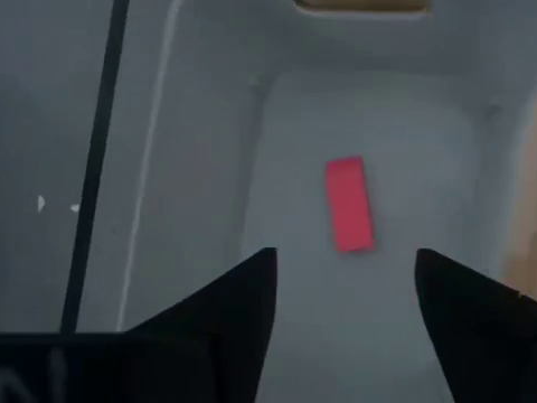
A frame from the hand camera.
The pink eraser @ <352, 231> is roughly two centimetres across.
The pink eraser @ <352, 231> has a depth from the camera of nineteen centimetres.
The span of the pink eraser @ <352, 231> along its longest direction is five centimetres.
